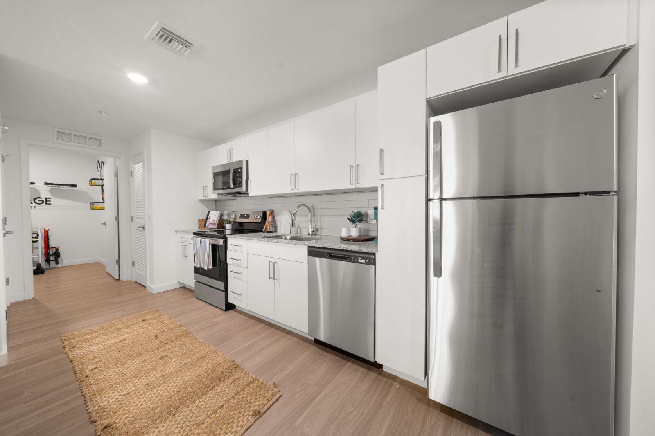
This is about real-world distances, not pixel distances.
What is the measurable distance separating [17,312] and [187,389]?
10.1 feet

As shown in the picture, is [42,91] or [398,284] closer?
[398,284]

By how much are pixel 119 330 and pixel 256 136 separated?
8.60 ft

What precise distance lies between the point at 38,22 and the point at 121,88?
2.86 feet

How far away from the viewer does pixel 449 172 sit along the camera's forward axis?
1383 millimetres

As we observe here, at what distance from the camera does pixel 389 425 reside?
4.54 ft

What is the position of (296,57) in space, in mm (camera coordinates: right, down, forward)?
(-256, -1326, 2002)

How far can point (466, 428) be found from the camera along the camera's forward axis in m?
1.37

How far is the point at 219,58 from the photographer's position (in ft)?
6.61

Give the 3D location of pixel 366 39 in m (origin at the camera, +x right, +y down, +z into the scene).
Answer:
(0.29, -1.33, 1.80)

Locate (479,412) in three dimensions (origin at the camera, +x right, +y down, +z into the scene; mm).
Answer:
(828, 1057, 1313)

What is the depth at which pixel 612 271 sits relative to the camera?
3.41 ft

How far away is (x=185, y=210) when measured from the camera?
4.09m

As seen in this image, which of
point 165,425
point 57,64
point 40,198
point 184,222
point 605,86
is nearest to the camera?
point 605,86

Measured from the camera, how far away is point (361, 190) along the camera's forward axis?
262cm

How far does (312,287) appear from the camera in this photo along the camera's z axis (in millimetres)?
2160

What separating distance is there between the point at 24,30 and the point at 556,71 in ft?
10.9

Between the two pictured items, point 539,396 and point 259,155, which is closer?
point 539,396

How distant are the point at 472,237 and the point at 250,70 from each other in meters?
2.25

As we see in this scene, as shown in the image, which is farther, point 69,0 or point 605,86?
point 69,0

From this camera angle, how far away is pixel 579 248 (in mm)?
1084

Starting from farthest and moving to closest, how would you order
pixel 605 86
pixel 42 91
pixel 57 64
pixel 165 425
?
pixel 42 91
pixel 57 64
pixel 165 425
pixel 605 86

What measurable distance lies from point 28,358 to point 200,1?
10.1ft
